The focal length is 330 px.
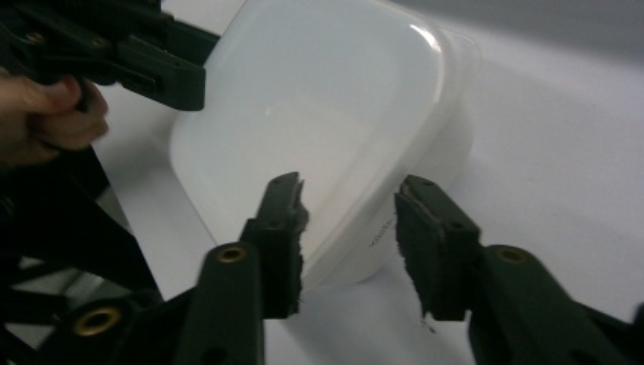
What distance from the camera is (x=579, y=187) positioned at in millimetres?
143

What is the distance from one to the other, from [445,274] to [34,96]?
0.734 ft

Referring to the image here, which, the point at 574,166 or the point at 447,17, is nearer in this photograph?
the point at 574,166

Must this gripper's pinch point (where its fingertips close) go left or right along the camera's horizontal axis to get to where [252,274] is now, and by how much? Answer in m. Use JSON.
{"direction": "left", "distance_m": 0.022}

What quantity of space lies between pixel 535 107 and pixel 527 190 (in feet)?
0.152

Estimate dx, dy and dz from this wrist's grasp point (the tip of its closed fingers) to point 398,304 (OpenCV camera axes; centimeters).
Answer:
(2.7, 5.1, 4.2)

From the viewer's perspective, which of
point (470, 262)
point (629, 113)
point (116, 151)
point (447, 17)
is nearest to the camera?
point (470, 262)

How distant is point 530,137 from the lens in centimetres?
16.1

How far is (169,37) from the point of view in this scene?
188mm

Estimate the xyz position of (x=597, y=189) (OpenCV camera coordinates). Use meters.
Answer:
(0.118, 0.003, 0.140)

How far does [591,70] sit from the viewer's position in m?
0.162

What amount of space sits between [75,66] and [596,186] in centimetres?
24.2

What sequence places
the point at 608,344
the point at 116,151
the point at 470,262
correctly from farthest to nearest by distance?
the point at 116,151 → the point at 470,262 → the point at 608,344

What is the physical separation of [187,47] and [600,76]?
0.216 metres

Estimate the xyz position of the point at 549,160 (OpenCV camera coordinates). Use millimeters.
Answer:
(106, -10, 153)

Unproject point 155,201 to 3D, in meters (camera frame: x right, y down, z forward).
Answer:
(-0.130, 0.015, 0.258)

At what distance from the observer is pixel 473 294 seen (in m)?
0.071

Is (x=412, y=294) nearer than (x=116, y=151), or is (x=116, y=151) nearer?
(x=412, y=294)

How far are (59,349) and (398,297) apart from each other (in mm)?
132

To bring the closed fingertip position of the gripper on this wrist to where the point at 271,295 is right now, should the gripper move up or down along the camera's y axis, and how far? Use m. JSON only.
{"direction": "down", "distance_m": 0.019}

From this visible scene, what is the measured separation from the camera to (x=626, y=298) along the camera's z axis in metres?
0.122

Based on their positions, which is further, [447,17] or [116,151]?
[116,151]

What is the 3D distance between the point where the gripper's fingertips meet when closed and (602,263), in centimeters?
10.6

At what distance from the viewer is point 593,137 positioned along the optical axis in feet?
0.488

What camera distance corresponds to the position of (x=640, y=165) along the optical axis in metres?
0.137

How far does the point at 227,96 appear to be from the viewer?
0.166m

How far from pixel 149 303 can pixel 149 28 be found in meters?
0.177
